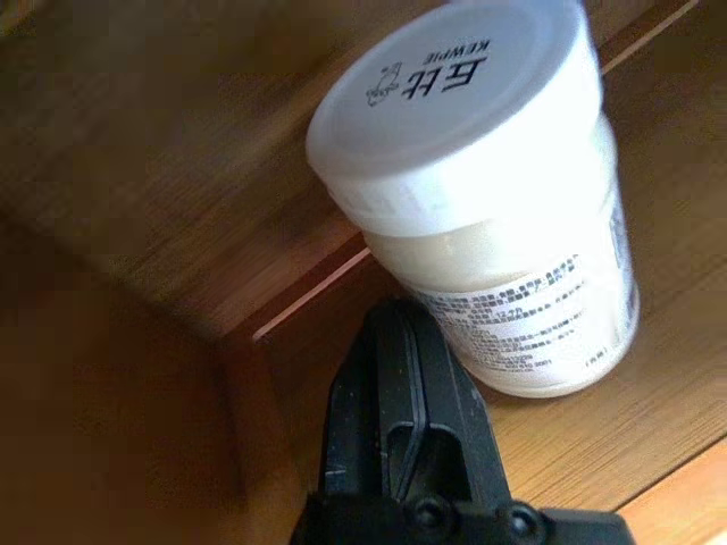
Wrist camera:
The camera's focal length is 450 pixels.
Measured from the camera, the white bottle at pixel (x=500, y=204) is 3.0 inches away.
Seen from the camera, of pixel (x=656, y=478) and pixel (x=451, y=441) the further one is pixel (x=656, y=478).
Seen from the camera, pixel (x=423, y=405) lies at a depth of 2.8 inches.
